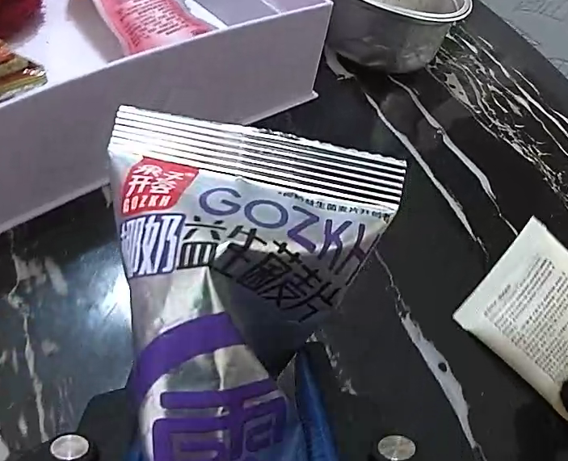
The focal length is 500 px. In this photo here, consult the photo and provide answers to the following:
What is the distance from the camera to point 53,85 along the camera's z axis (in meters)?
0.15

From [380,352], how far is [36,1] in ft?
0.90

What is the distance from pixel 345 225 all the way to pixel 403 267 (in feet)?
0.36

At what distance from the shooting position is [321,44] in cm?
23.1

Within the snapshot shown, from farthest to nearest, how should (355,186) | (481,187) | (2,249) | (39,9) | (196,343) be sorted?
(39,9) > (481,187) > (2,249) > (355,186) > (196,343)

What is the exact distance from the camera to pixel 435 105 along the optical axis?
0.28 m

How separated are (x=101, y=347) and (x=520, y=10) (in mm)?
647

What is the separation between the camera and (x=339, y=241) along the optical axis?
0.326ft

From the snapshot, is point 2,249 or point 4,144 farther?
point 2,249

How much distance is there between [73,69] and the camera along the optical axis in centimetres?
24.2

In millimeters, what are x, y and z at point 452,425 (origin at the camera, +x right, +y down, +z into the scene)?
(64, 72, 166)

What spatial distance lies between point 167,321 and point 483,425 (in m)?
0.14

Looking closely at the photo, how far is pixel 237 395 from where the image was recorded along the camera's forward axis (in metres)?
0.08

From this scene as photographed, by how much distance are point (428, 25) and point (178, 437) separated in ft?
0.79

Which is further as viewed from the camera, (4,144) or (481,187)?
(481,187)

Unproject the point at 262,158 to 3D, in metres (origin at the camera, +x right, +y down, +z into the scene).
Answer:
(-0.004, -0.016, 0.107)

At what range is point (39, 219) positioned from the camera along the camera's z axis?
187 mm

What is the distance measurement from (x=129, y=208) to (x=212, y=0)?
23.4 centimetres

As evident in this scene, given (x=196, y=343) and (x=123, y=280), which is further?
(x=123, y=280)

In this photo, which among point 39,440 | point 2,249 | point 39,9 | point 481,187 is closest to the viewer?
point 39,440

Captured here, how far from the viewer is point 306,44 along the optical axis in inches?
8.88

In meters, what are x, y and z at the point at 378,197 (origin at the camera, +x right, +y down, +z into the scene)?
(0.021, -0.007, 0.107)

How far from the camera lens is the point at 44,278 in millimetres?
172
